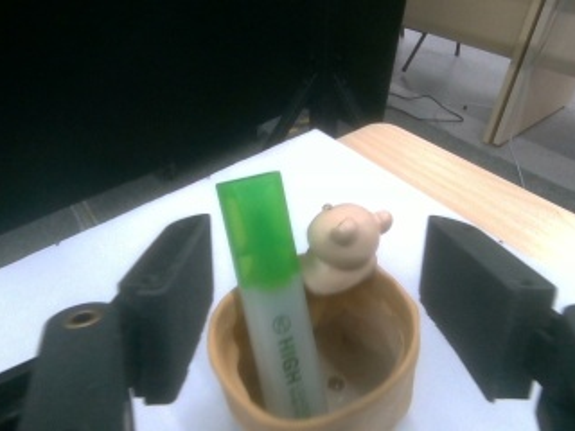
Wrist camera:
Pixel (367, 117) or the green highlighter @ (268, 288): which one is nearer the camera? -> It looks like the green highlighter @ (268, 288) is nearer.
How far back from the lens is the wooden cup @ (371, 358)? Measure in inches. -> Depth: 6.8 inches.
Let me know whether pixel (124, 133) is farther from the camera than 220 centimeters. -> No.
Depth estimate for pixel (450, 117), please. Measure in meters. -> Maybe 1.705 meters.
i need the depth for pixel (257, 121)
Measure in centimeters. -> Its depth is about 137.5 centimeters.
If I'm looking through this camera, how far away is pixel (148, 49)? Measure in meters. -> Estimated at 1.012 meters.
